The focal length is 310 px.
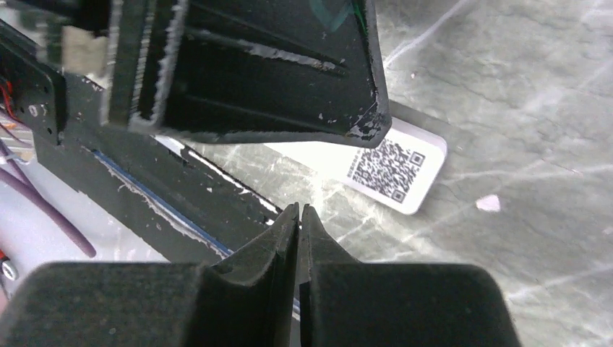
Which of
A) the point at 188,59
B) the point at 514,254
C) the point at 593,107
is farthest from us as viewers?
the point at 514,254

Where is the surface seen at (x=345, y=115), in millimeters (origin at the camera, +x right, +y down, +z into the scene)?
(10, -18, 99)

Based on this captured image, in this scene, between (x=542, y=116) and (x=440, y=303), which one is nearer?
(x=440, y=303)

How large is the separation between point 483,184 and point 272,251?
107mm

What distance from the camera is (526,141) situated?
0.130 metres

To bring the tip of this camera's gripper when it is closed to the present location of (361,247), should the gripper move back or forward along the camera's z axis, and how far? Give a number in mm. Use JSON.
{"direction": "forward", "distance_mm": 37}

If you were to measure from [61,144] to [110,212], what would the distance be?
0.079 meters

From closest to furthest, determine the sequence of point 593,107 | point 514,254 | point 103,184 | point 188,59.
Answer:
point 188,59, point 593,107, point 514,254, point 103,184

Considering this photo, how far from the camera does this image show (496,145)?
136 mm

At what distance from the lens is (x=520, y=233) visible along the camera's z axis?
0.144 metres

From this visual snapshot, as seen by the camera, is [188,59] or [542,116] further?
[542,116]

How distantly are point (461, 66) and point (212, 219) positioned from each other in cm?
19.2

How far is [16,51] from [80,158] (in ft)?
0.329

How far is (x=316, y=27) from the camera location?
7.9cm

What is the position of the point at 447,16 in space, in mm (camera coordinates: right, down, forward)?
(55, -64, 127)

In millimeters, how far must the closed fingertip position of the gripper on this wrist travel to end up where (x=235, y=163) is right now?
78

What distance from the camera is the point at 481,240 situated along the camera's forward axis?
153 mm

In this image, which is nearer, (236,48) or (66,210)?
(236,48)

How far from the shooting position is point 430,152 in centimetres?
12.9

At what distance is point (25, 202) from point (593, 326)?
1.805 ft

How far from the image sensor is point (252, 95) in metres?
0.082

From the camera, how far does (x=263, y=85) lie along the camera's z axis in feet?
0.267

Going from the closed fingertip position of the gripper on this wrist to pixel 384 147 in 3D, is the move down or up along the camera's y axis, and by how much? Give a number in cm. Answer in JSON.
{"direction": "up", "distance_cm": 2.9}

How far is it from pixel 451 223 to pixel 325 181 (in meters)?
0.070

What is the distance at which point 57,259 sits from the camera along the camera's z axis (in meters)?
0.409

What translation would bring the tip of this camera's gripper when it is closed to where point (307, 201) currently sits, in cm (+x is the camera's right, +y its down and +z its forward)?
(0.3, -0.1, 4.3)

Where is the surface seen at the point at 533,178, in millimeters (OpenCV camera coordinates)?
(95, 3, 134)
